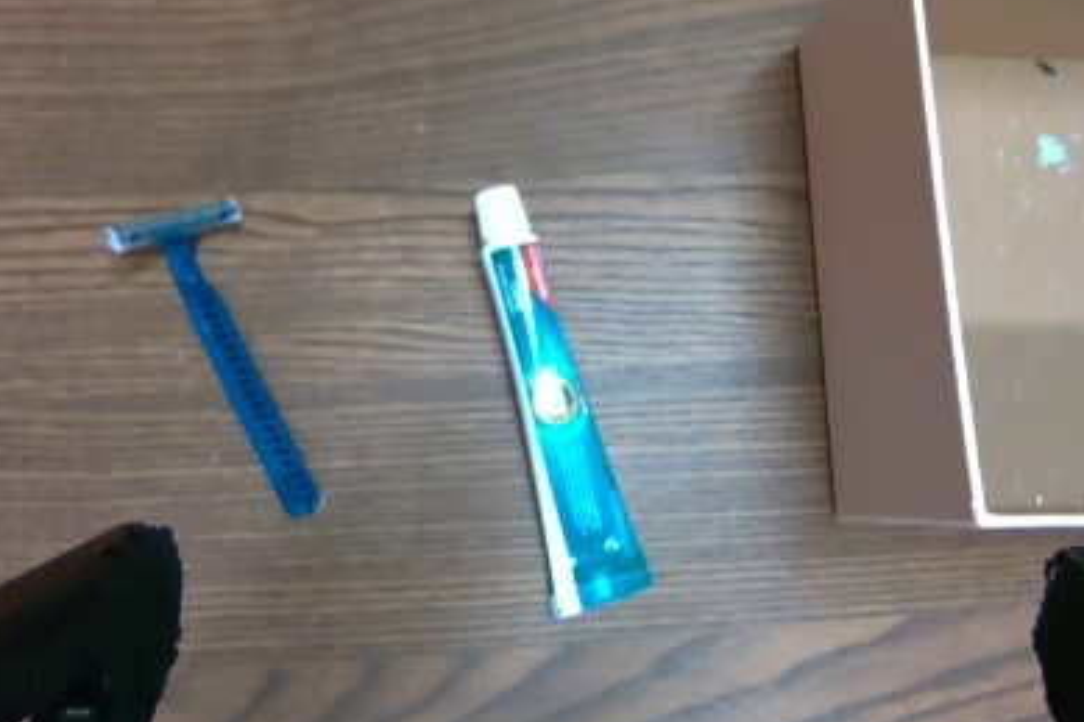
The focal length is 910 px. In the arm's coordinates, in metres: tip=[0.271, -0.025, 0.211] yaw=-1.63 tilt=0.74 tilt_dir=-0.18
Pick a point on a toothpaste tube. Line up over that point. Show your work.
Toothpaste tube: at (597, 564)
Where the gripper would land: (527, 537)
Error right in the picture: about 0.024 m
Error up in the picture: about -0.009 m
Picture right, in the arm's axes = (cos(yaw), sin(yaw)) = (cos(-1.63), sin(-1.63)) = (-0.059, -0.998)
Picture up, in the arm's axes = (-sin(yaw), cos(yaw)) = (0.998, -0.059)
Move = error right * picture right + error up * picture up = 0.024 * (-0.059, -0.998) + (-0.009) * (0.998, -0.059) = (-0.010, -0.023) m
Goal = tip + move = (0.271, -0.025) + (-0.010, -0.023) = (0.261, -0.048) m
Length of the move = sqrt((-0.010)^2 + (-0.023)^2) = 0.025 m
Lined up already (within 0.02 m)? 0.025 >= 0.02, so no
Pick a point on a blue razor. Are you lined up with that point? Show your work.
Blue razor: at (171, 229)
Where the gripper would land: (527, 537)
Error right in the picture: about -0.123 m
Error up in the picture: about 0.098 m
Picture right, in the arm's axes = (cos(yaw), sin(yaw)) = (cos(-1.63), sin(-1.63)) = (-0.059, -0.998)
Picture up, in the arm's axes = (-sin(yaw), cos(yaw)) = (0.998, -0.059)
Move = error right * picture right + error up * picture up = -0.123 * (-0.059, -0.998) + 0.098 * (0.998, -0.059) = (0.105, 0.117) m
Goal = tip + move = (0.271, -0.025) + (0.105, 0.117) = (0.376, 0.092) m
Length of the move = sqrt(0.105^2 + 0.117^2) = 0.157 m
Lined up (within 0.02 m)? 0.157 >= 0.02, so no
